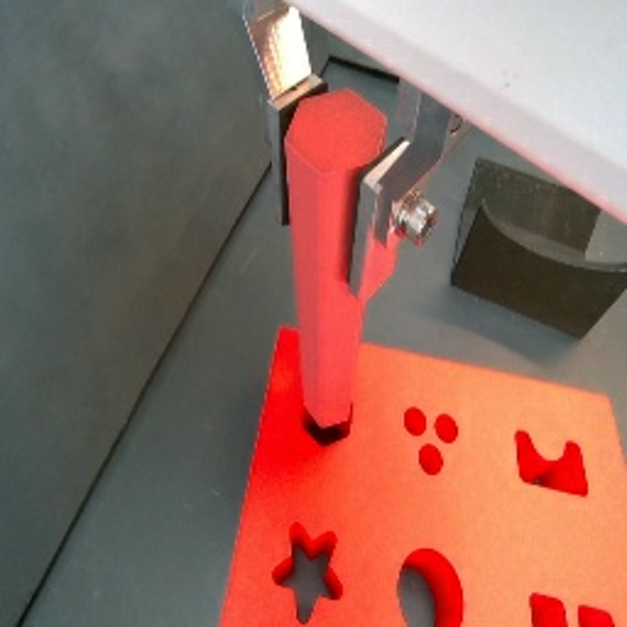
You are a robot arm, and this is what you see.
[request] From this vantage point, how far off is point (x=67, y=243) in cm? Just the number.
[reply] 27.0
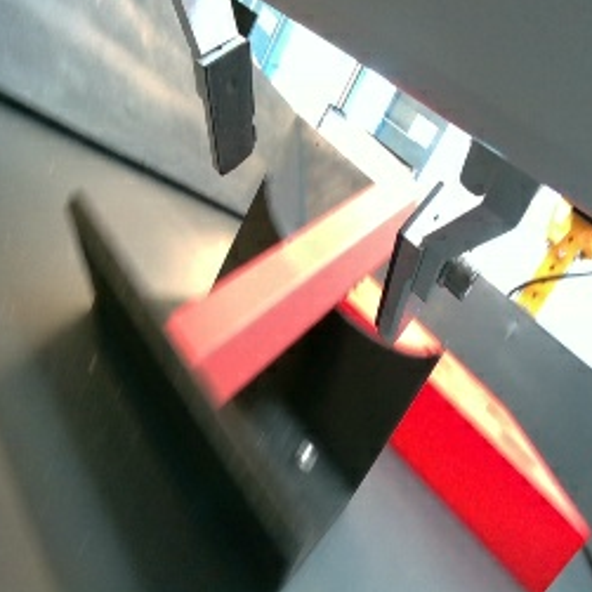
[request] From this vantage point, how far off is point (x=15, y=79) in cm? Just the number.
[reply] 24.9
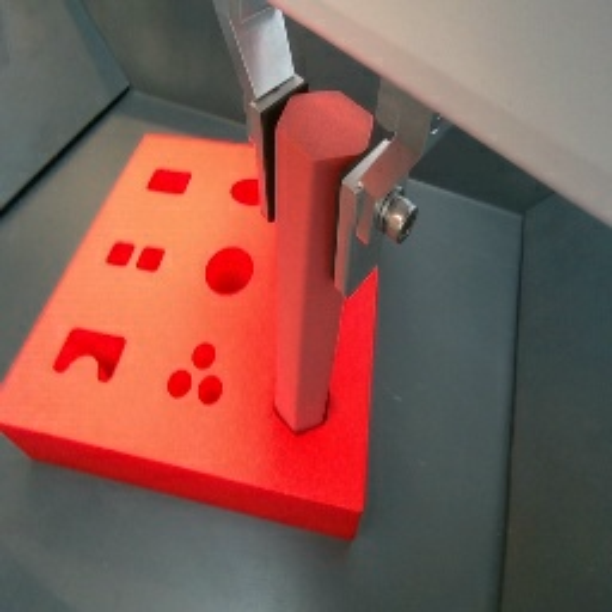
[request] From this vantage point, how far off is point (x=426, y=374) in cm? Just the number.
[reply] 29.8
